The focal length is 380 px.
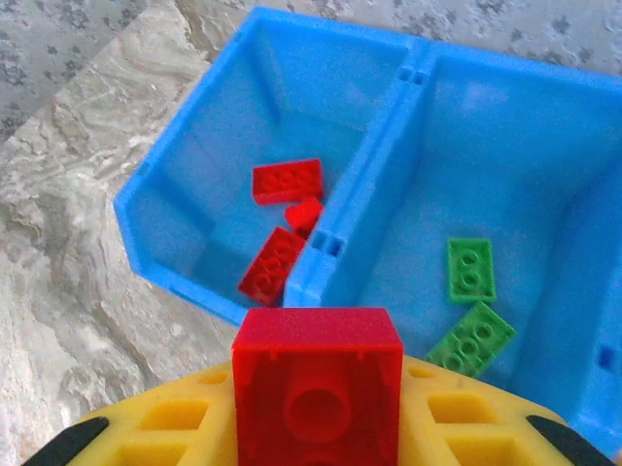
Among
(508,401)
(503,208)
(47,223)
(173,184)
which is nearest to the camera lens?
(508,401)

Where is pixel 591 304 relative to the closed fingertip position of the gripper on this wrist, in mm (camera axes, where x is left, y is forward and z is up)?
(-148, 107, -2)

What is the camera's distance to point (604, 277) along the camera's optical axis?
0.20 m

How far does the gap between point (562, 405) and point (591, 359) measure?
0.096ft

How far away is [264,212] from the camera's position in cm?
36.3

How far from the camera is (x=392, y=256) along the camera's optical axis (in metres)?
0.33

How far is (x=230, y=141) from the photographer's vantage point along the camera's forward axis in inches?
13.29

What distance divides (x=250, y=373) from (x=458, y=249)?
0.27m

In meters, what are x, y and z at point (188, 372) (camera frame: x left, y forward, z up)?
(0.105, 0.319, -0.117)

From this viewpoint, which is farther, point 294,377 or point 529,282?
point 529,282

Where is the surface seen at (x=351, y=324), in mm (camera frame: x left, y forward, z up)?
(-8, 76, -18)

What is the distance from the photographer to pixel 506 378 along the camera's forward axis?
0.27 meters

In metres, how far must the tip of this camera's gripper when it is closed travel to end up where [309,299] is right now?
0.12

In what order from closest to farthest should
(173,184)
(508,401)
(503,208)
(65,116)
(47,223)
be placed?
1. (508,401)
2. (173,184)
3. (503,208)
4. (47,223)
5. (65,116)

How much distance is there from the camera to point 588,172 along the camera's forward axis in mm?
283

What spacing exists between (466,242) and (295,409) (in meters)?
0.26

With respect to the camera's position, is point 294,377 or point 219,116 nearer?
point 294,377

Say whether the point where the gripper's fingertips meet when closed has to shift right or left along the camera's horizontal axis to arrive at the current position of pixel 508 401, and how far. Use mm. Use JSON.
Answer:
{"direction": "right", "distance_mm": 34}

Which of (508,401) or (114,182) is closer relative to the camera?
(508,401)

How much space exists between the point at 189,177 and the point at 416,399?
276 millimetres

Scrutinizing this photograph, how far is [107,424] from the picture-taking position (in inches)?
2.44

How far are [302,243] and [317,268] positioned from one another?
0.10m

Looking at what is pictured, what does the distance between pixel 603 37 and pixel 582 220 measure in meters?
0.15

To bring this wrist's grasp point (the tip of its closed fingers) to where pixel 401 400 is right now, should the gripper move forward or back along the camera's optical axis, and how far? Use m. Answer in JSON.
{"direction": "back", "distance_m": 0.025}

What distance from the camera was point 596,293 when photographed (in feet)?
0.66

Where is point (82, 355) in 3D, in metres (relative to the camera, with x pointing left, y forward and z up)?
(0.209, 0.341, -0.111)

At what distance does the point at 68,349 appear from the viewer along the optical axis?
346 mm
